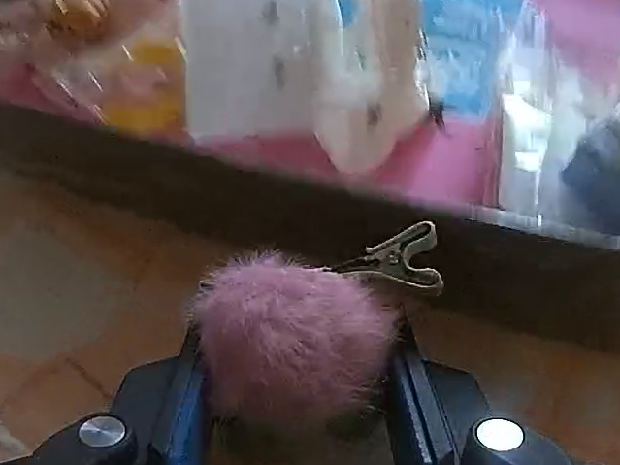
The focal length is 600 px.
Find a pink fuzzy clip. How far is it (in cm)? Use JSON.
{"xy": [301, 351], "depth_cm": 9.8}
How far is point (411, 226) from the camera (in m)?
0.116
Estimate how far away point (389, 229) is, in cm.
12.1
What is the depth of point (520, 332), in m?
0.127
